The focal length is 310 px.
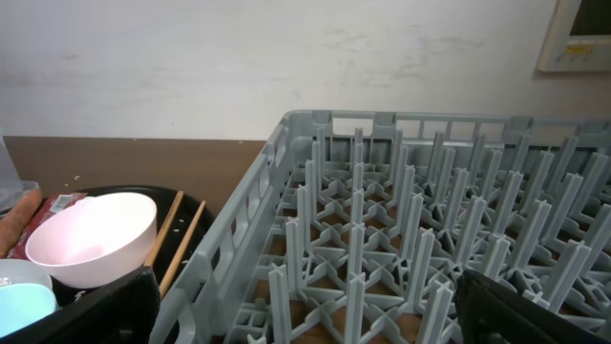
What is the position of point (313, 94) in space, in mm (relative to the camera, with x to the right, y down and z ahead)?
(21, -150, 606)

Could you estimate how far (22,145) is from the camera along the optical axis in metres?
0.65

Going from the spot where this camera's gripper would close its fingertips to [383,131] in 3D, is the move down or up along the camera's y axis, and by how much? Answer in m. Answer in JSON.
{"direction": "up", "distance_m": 0.098}

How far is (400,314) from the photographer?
0.912ft

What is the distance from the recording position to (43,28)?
60.2 centimetres

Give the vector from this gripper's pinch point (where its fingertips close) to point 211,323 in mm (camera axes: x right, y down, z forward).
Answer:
(-68, 80, 136)

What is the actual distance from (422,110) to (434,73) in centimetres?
7.2

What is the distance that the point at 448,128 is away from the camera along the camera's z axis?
498 mm

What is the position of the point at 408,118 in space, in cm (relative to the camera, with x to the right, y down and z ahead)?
(16.4, -8.1, 48.2)

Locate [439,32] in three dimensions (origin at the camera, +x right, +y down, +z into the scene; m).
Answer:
(0.238, -0.239, 0.534)

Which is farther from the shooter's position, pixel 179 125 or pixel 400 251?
pixel 179 125

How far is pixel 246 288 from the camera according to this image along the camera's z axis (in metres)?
0.30

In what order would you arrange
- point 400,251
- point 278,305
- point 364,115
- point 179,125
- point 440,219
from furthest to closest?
1. point 179,125
2. point 364,115
3. point 440,219
4. point 400,251
5. point 278,305

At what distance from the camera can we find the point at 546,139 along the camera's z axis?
488 mm

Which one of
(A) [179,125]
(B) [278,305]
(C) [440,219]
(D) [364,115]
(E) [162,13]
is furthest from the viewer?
(A) [179,125]

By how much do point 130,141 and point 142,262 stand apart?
0.41m

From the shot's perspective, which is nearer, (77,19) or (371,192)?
(371,192)

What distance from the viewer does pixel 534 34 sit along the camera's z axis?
0.52 meters

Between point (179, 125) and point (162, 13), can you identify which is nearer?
point (162, 13)

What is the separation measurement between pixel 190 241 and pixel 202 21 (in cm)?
41.1

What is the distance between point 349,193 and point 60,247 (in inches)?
14.07

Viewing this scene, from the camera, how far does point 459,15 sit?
0.52 m

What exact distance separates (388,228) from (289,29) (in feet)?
1.29

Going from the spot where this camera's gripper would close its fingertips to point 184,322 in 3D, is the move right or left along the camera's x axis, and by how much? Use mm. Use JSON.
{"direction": "left", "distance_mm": 73}

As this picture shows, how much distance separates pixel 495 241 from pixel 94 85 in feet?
2.47

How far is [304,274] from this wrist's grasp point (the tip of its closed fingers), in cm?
22.7

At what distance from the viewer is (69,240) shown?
362 millimetres
